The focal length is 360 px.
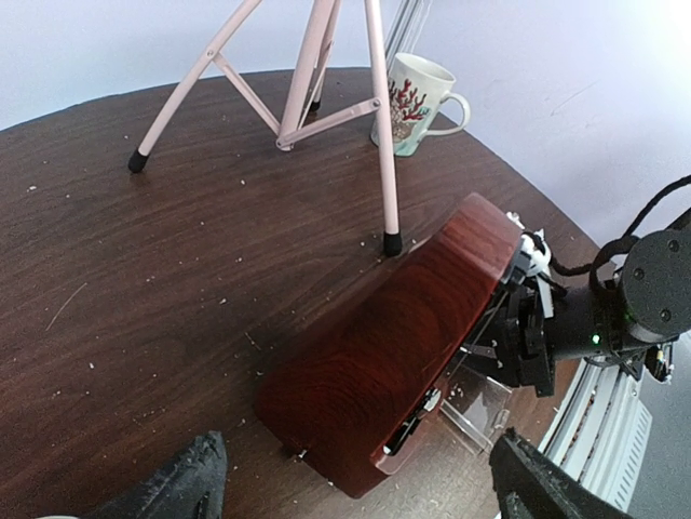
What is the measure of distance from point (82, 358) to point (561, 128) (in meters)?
0.809

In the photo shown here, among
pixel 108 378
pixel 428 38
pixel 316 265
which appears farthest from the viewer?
pixel 428 38

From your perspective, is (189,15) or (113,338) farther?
(189,15)

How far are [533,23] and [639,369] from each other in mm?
651

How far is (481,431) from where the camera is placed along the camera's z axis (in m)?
0.281

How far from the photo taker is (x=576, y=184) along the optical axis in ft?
2.060

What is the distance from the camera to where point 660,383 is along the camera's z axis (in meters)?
0.400

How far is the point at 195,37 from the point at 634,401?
83.8 cm

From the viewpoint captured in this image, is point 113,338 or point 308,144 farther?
point 308,144

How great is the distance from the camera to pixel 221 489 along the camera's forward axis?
0.296 ft

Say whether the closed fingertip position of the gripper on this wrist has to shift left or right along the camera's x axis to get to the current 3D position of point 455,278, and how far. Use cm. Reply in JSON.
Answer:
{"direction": "right", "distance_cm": 3.0}

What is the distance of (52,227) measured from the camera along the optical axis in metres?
0.268

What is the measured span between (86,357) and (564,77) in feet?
2.704

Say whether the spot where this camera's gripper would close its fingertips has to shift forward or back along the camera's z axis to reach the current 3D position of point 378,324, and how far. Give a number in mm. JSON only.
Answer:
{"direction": "forward", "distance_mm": 41}

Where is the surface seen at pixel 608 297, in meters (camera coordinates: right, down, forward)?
(0.174, 0.019, 0.209)

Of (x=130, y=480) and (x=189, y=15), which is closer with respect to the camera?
(x=130, y=480)

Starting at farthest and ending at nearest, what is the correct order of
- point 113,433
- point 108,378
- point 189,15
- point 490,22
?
point 490,22 → point 189,15 → point 108,378 → point 113,433

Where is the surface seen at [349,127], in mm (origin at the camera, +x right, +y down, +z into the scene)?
(-10, -226, 546)

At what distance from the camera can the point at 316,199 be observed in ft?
1.337

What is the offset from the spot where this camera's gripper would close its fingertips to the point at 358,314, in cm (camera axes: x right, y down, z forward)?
(0.0, -3.6, 4.4)

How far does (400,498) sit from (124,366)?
0.225 metres

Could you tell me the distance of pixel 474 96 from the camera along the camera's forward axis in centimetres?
71.3

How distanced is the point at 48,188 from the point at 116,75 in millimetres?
242

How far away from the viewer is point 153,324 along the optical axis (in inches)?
10.00

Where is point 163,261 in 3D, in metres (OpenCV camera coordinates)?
(-0.171, -0.008, 0.292)

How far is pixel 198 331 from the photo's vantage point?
0.869 feet

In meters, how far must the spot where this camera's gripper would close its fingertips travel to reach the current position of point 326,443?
0.116
